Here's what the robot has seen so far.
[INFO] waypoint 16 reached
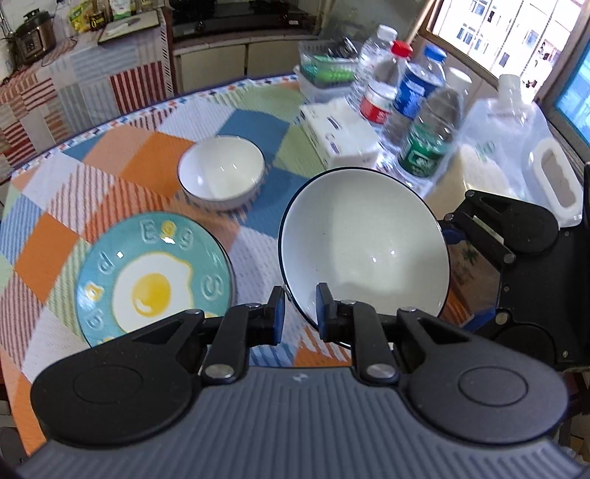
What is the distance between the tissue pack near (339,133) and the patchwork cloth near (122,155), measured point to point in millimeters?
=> 386 millimeters
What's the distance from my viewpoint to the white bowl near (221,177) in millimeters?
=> 383 millimeters
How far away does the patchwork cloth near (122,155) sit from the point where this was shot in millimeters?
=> 415 millimeters
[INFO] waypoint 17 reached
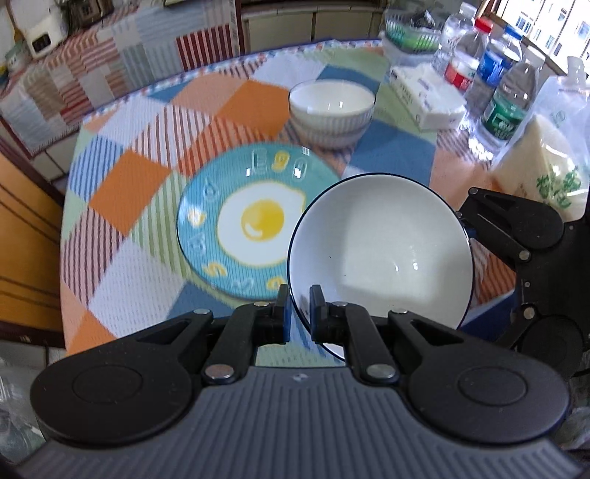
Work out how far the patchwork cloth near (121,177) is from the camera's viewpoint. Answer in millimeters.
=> 383 millimeters
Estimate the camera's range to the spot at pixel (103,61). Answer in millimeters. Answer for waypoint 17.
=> 828 millimeters
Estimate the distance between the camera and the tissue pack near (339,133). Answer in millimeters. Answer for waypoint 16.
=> 418 millimeters
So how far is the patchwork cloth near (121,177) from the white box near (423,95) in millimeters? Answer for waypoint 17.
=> 524 millimeters
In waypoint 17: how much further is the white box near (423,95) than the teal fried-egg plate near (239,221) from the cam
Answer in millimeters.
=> 71 millimeters
